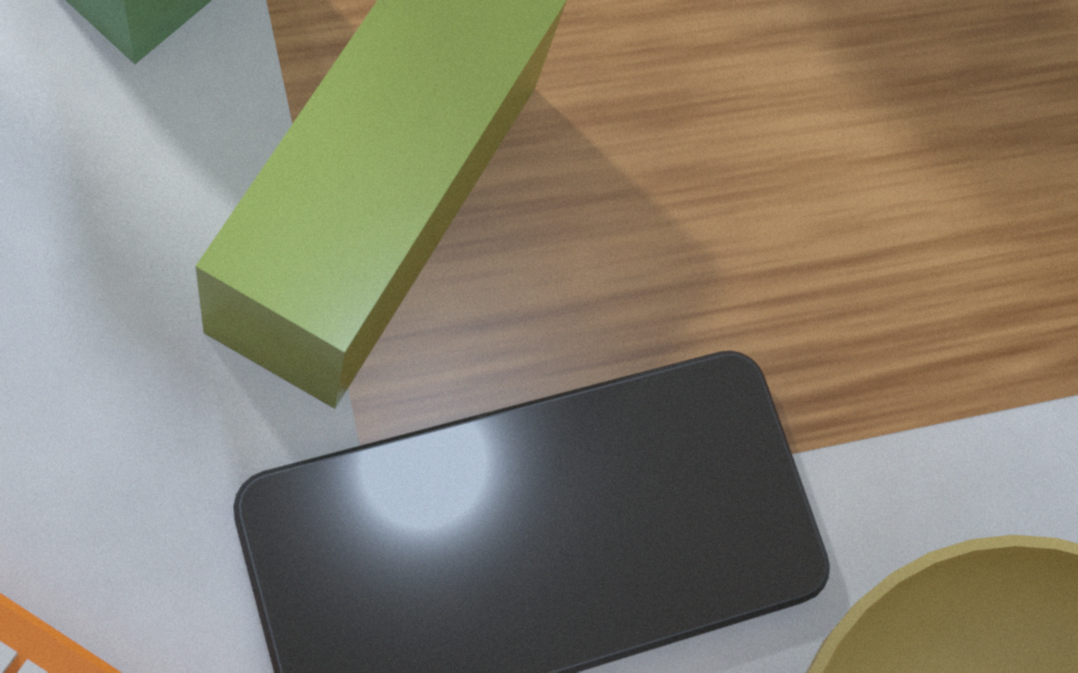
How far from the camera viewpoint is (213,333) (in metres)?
0.424

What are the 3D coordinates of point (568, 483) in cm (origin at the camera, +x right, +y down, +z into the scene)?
(0.8, 4.0, 42.5)

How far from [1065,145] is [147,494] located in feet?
0.970

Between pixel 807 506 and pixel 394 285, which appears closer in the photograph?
pixel 394 285

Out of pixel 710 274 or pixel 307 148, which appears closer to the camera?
pixel 307 148

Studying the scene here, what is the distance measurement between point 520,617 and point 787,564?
75 mm

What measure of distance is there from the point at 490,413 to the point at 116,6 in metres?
0.148

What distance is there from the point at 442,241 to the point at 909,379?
141 mm

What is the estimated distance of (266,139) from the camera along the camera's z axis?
44.9 cm

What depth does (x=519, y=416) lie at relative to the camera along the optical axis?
428 mm

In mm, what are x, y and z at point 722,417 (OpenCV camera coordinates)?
(51, 23, 438)

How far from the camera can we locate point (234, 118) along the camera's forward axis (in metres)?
0.449

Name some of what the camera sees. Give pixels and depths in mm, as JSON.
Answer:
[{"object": "block", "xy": [369, 183], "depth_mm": 392}]

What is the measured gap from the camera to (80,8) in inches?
17.60

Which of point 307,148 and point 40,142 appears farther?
point 40,142

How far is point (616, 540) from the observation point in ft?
1.386

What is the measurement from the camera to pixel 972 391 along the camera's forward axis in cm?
46.2

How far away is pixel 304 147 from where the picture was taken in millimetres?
392
